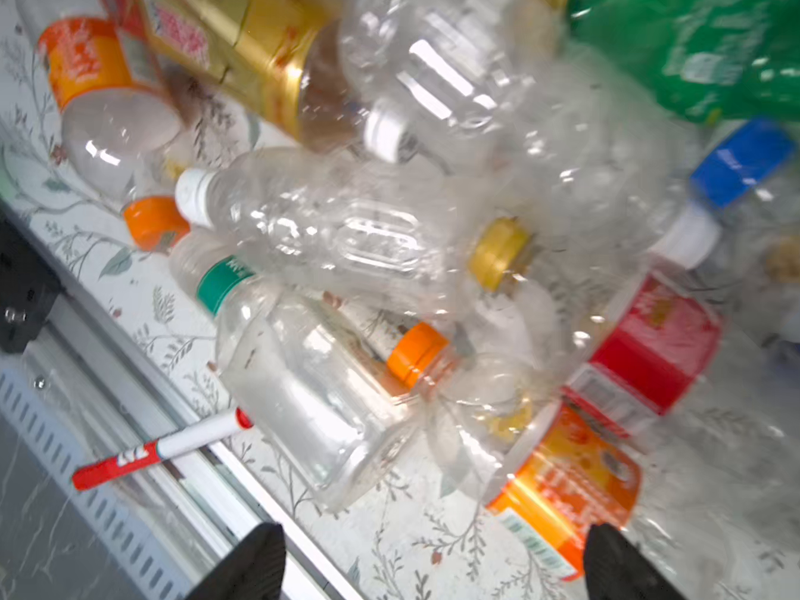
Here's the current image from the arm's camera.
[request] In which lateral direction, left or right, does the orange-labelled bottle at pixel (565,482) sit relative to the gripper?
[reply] Right
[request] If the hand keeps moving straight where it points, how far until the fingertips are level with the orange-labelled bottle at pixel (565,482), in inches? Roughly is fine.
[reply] 2 inches
